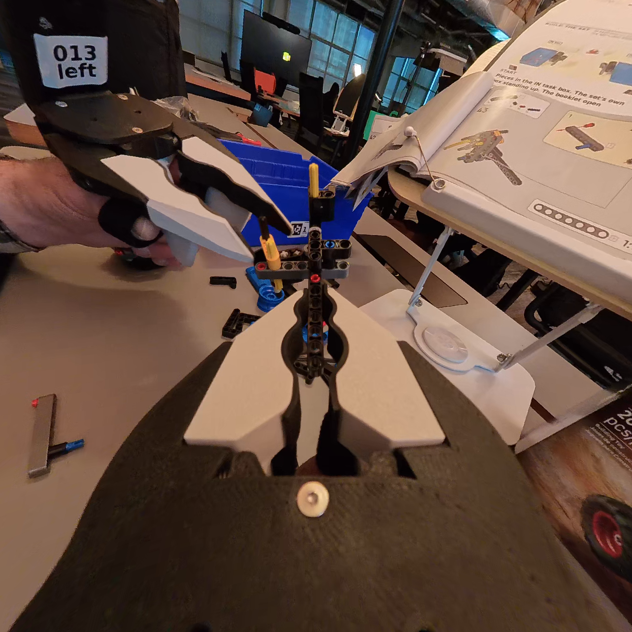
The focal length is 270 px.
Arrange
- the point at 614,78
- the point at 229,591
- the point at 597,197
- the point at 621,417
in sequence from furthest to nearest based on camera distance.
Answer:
the point at 614,78, the point at 597,197, the point at 621,417, the point at 229,591

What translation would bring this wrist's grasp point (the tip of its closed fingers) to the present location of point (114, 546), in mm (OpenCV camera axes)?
(-34, 53, -109)

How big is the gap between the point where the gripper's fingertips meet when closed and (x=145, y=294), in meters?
0.233

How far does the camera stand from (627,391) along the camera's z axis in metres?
0.169

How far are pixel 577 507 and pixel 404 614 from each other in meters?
0.261

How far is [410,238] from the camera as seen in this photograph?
226.0 cm

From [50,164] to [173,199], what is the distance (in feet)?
0.376

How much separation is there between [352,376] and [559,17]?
47.8cm

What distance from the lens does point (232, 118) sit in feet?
3.741

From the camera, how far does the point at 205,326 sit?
28.0cm

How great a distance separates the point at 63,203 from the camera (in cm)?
19.1

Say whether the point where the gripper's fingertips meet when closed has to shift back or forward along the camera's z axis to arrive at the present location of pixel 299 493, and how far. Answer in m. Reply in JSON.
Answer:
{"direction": "back", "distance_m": 0.102}

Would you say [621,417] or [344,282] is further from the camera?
[344,282]

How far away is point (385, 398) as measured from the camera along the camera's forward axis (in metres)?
0.074

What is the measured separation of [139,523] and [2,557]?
0.175m

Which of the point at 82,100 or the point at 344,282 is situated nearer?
the point at 82,100

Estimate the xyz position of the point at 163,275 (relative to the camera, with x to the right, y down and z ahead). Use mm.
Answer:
(-184, -49, 320)

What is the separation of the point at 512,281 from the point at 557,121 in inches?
108.95

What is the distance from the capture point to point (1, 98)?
2.655 metres

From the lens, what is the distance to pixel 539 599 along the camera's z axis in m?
0.039

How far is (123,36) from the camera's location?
0.734 meters

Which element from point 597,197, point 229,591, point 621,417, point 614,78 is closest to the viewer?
point 229,591

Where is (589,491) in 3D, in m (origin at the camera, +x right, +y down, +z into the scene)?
(0.195, 0.125, 0.189)

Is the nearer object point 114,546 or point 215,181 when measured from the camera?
point 114,546

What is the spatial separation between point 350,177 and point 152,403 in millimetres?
369

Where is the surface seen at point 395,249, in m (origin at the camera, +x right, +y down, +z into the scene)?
(0.177, -0.149, 0.591)

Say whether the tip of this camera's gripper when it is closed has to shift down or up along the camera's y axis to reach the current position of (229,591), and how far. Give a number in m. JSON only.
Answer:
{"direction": "down", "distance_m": 0.056}
